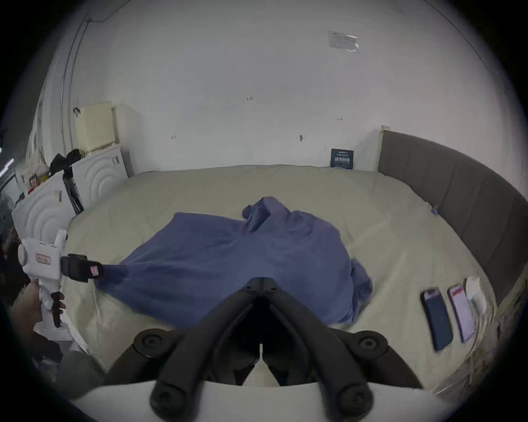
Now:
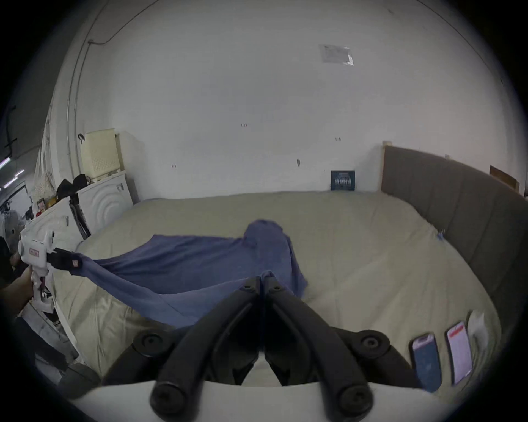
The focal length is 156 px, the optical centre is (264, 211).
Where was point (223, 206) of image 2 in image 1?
[225, 175]
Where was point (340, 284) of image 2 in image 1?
[352, 239]
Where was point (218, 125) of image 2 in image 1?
[222, 97]
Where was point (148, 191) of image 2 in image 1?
[143, 164]
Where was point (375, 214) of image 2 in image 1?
[374, 189]
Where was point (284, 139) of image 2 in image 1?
[288, 115]
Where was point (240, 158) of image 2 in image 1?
[243, 131]
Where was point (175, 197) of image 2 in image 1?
[172, 170]
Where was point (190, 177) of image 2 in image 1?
[189, 149]
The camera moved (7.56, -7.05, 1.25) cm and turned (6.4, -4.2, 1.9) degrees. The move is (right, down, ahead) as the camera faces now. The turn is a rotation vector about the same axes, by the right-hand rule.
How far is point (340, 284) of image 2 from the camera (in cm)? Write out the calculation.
Match in image 1: (352, 239)
Lens distortion: too large to triangulate
Depth by eye ≈ 31.6 cm
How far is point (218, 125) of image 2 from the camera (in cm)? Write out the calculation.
Match in image 1: (222, 97)
Lens distortion: too large to triangulate
Depth by eye ≈ 94.9 cm
